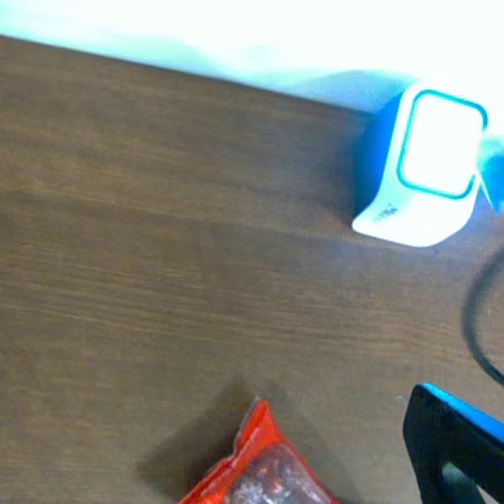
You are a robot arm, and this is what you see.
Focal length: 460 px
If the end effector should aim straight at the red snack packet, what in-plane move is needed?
0.05 metres right, then 0.22 metres down
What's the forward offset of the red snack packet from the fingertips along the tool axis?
0.15 metres
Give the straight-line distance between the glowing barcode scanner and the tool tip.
0.36 metres
